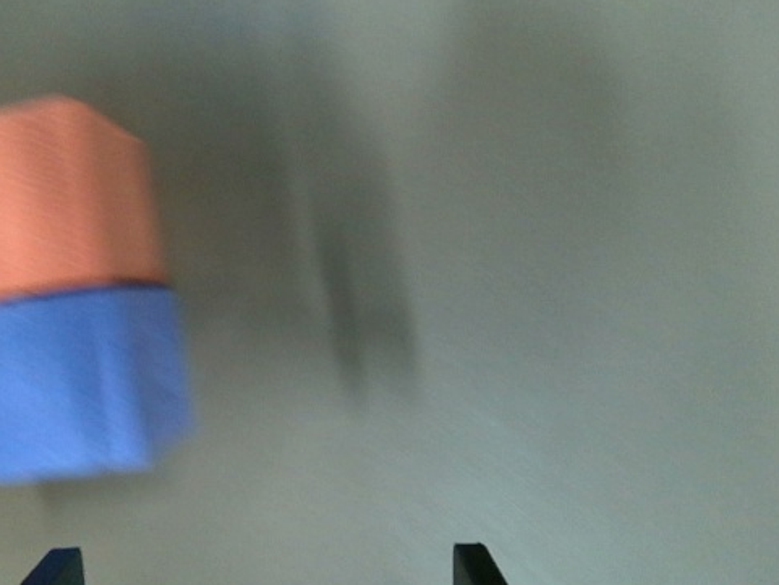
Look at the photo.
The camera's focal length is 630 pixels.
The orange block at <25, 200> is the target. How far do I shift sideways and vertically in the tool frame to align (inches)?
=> 3.2 in left, 3.7 in up
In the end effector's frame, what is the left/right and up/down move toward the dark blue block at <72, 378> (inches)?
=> 2.6 in left, 1.5 in up
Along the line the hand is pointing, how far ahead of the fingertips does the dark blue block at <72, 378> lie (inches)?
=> roughly 1.7 in
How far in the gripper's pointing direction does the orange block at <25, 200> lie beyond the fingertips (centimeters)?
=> roughly 4.8 cm
